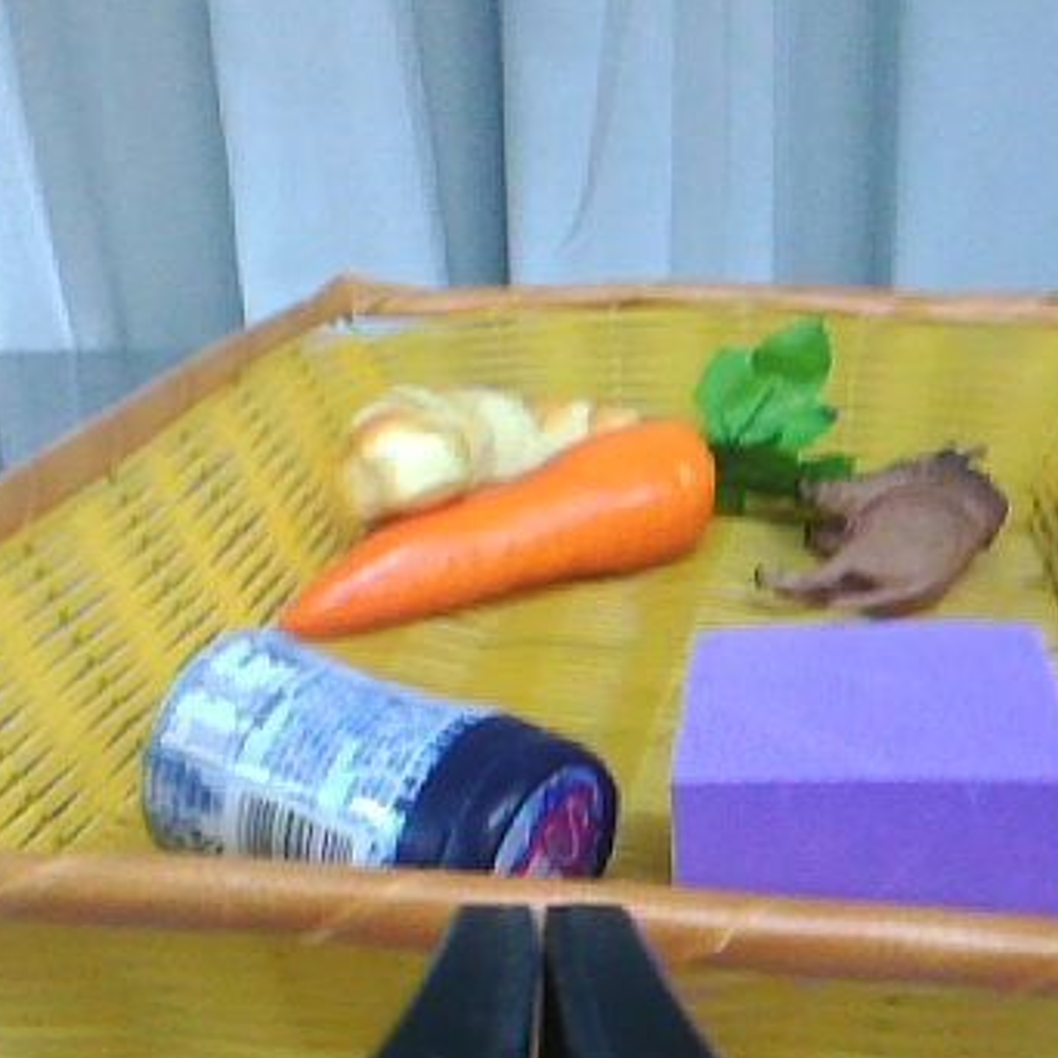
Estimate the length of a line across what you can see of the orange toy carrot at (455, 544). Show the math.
Physical span: about 12.6 cm
Edges: (307, 585), (713, 475)
Apparent span = sqrt((713 - 307)^2 + (585 - 475)^2) = 421 px
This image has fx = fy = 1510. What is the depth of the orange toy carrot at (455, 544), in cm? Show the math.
Distance = focal length * physical span / apparent span = 1510 * 12.6 / 421 = 45.2 cm
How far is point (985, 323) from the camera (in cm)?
48.4
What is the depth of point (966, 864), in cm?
22.6
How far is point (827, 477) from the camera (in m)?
0.465
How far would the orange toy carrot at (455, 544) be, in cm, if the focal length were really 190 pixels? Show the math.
Distance = focal length * physical span / apparent span = 190 * 12.6 / 421 = 5.7 cm
